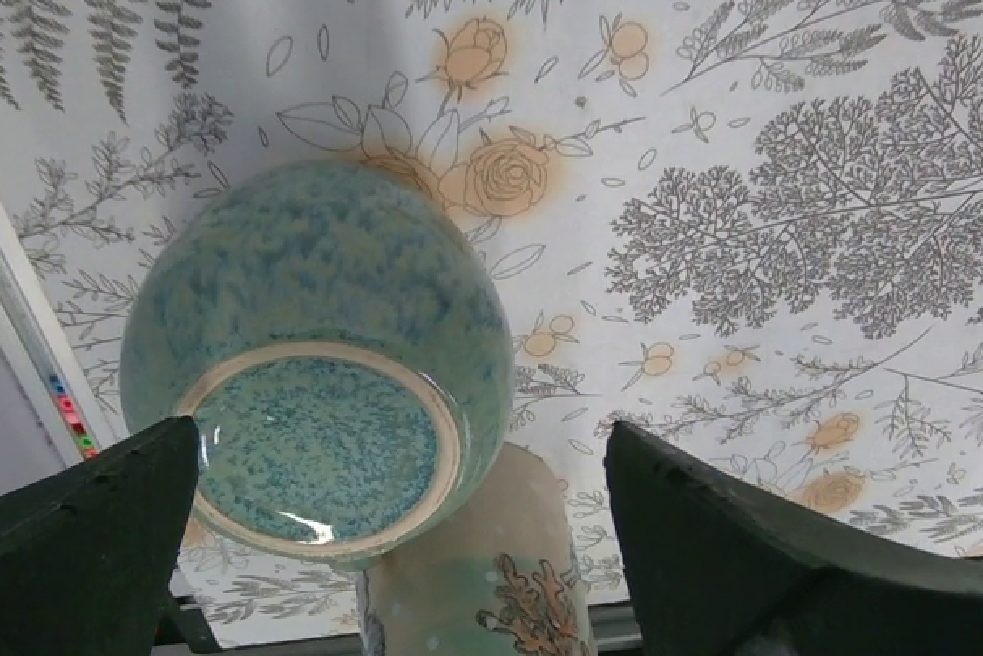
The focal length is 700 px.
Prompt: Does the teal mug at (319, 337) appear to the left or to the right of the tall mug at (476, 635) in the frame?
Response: left

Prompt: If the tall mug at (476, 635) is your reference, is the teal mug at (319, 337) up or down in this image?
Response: up

